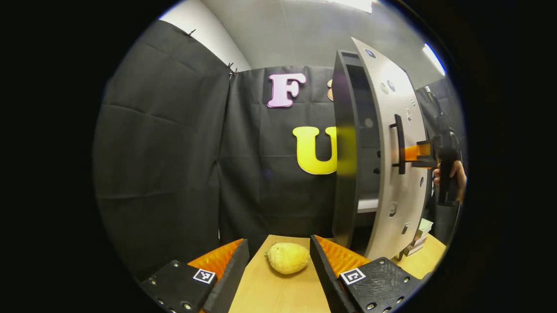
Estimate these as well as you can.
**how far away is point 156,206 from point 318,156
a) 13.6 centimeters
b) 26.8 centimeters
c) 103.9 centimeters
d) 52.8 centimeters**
c

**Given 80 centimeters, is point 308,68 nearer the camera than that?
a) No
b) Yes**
a

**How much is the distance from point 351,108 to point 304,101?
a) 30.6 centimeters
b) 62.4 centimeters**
b

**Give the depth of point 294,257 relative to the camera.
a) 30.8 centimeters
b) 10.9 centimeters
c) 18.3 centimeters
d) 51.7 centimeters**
d

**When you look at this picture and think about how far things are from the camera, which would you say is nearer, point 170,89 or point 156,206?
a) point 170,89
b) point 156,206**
b

